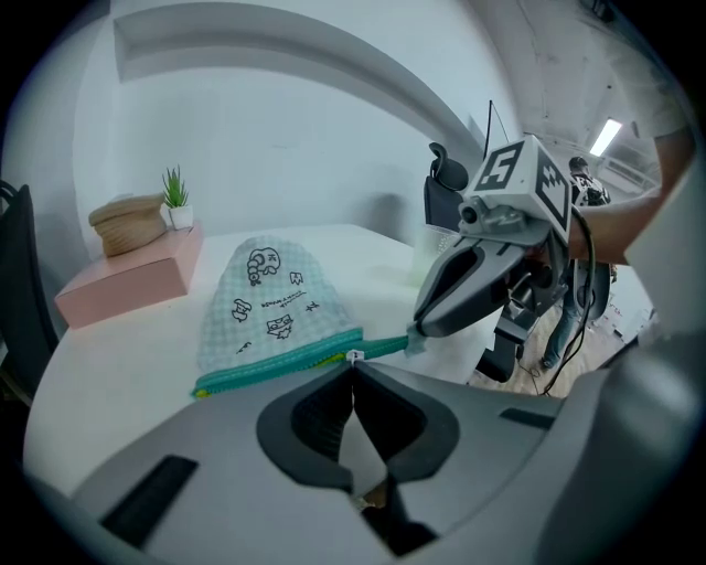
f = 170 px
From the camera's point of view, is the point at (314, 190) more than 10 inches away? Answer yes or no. Yes.
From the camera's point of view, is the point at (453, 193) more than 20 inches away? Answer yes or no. Yes.
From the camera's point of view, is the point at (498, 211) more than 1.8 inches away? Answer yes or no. Yes.
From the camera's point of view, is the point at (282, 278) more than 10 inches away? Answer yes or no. No.
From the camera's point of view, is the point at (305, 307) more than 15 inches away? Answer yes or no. No.
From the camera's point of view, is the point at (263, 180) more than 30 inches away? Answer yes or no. No.
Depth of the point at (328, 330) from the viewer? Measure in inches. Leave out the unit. 5.8
